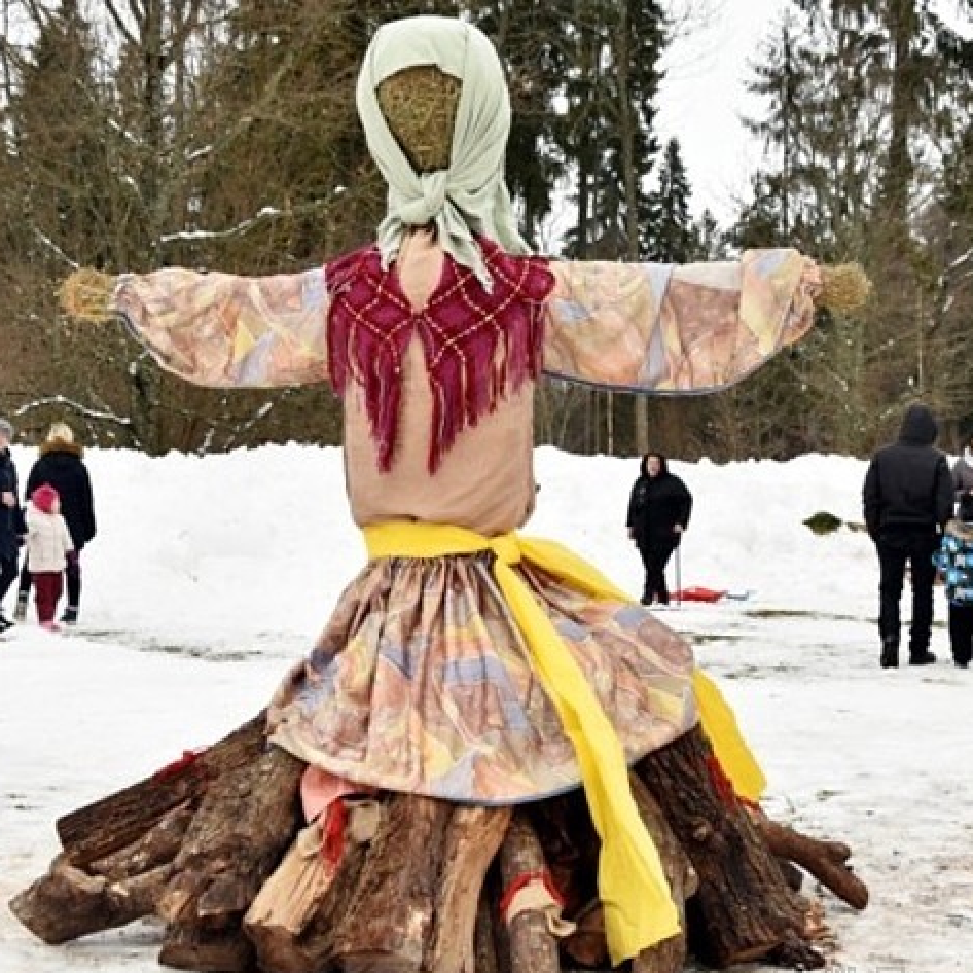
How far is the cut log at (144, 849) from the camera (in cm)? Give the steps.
Edge pixels: (91, 871), (189, 807)
Actual size ≈ 32.9 cm
Size in the image = √((189 - 91)² + (871 - 807)²) = 117 px
Focal length ≈ 1490 px
Distance = focal length × actual size / size in the image = 1490 × 32.9 / 117 = 419.0 cm
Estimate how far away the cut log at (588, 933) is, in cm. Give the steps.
Edge pixels: (596, 899), (596, 967)
Actual size ≈ 17.5 cm
Size in the image = 967 - 899 = 68 px
Distance = focal length × actual size / size in the image = 1490 × 17.5 / 68 = 383.5 cm
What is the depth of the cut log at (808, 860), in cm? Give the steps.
Edge pixels: (759, 826), (868, 890)
Actual size ≈ 38.2 cm
Size in the image = √((868 - 759)² + (890 - 826)²) = 126 px
Distance = focal length × actual size / size in the image = 1490 × 38.2 / 126 = 451.7 cm
